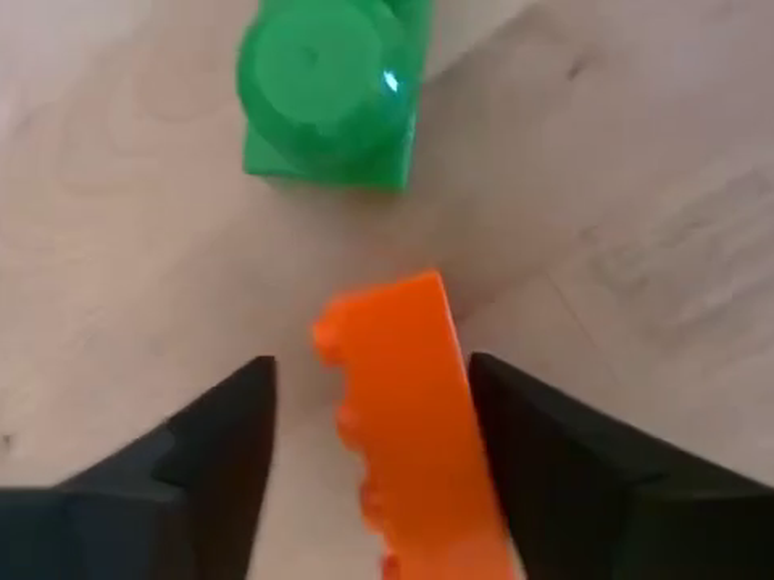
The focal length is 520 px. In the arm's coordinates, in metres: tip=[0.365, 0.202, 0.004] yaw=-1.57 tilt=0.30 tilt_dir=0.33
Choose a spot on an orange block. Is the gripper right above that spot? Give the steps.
Orange block: pixel (408, 424)
Where the gripper would land: (371, 386)
Gap right in the image: about 0.006 m
Gap up in the image: about -0.001 m
Image right, in the arm's axes = (cos(yaw), sin(yaw)) = (cos(-1.57), sin(-1.57)) = (0.001, -1.000)
Image up, in the arm's axes = (-sin(yaw), cos(yaw)) = (1.000, 0.001)
Move = gap right * image right + gap up * image up = 0.006 * (0.001, -1.000) + (-0.001) * (1.000, 0.001) = (-0.001, -0.006) m
New position = tip + move = (0.365, 0.202) + (-0.001, -0.006) = (0.364, 0.196) m
Distance to move = sqrt((-0.001)^2 + (-0.006)^2) = 0.006 m
Lined up (within 0.02 m)? 0.006 < 0.02, so yes
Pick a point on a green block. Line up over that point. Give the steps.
Green block: pixel (329, 87)
Where the gripper would land: (371, 386)
Gap right in the image: about -0.006 m
Gap up in the image: about 0.051 m
Image right, in the arm's axes = (cos(yaw), sin(yaw)) = (cos(-1.57), sin(-1.57)) = (0.001, -1.000)
Image up, in the arm's axes = (-sin(yaw), cos(yaw)) = (1.000, 0.001)
Move = gap right * image right + gap up * image up = -0.006 * (0.001, -1.000) + 0.051 * (1.000, 0.001) = (0.051, 0.006) m
New position = tip + move = (0.365, 0.202) + (0.051, 0.006) = (0.416, 0.208) m
Distance to move = sqrt(0.051^2 + 0.006^2) = 0.051 m
Already lined up (within 0.02 m)? 0.051 >= 0.02, so no
